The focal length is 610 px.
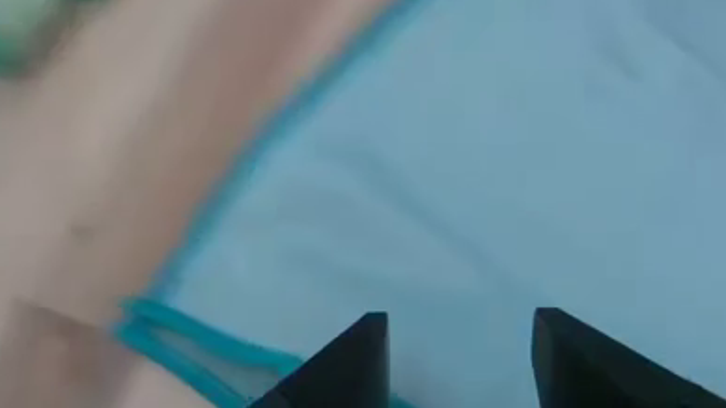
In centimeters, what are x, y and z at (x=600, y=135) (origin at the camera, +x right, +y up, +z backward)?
(7.8, 2.3, -19.5)

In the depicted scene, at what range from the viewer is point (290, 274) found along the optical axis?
17.4 cm

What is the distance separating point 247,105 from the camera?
0.199 metres

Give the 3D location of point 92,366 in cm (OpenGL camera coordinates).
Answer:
(-7.2, -4.3, -16.3)

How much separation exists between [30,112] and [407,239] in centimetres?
12.5

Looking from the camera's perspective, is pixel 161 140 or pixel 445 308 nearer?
pixel 445 308

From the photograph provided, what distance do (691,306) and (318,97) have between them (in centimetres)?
13.2

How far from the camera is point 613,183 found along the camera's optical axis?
0.614ft

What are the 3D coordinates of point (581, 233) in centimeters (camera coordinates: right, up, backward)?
(6.7, -0.9, -18.0)

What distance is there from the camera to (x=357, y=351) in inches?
3.36

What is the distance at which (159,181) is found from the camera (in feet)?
0.613

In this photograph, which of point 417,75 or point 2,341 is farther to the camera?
point 417,75

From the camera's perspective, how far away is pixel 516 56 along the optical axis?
8.19 inches

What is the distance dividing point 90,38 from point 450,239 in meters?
0.138

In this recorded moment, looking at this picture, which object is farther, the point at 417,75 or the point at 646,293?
the point at 417,75

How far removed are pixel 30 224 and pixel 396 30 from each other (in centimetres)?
13.0

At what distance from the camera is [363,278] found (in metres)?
0.173

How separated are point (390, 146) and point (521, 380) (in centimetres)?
8.1

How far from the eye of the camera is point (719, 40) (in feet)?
0.699

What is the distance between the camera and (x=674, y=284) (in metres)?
0.173

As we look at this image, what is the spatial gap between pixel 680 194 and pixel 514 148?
2.16 inches
